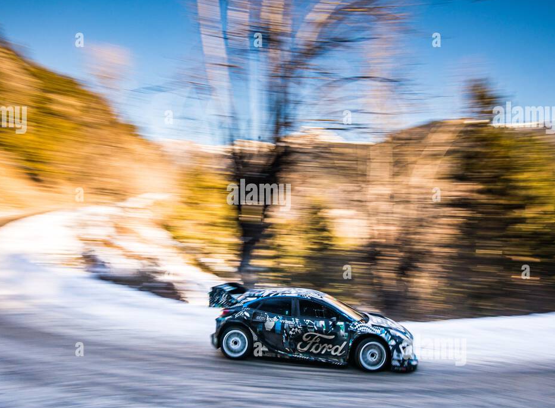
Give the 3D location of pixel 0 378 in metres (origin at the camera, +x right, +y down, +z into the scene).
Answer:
(-3.74, 2.35, 5.54)

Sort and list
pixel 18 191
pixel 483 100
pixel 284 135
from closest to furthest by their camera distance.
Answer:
1. pixel 284 135
2. pixel 483 100
3. pixel 18 191

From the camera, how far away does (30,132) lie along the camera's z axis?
1645 cm

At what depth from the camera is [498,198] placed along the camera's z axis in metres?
13.1

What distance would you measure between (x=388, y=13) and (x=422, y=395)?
373 inches

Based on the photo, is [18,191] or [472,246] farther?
[18,191]

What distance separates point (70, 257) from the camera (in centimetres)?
1264

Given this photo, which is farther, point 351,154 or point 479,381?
point 351,154

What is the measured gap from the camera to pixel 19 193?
20.9 metres

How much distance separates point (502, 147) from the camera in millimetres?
13186

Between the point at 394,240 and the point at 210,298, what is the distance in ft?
20.3

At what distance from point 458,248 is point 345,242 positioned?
10.8ft

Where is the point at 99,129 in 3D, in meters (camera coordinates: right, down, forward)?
(-5.29, -2.19, 12.66)

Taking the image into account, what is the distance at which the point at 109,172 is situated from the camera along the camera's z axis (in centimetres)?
1262

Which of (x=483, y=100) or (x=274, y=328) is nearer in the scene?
(x=274, y=328)

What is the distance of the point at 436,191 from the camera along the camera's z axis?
495 inches

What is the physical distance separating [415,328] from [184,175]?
7090mm

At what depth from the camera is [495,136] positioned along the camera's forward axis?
43.2 ft

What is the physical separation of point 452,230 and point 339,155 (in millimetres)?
4033

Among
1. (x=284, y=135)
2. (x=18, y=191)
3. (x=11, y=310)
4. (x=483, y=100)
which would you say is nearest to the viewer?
(x=11, y=310)

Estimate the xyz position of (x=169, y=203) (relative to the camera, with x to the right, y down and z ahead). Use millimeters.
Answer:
(-3115, -18, 12231)

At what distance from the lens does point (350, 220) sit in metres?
12.2

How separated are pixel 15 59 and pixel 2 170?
215 inches
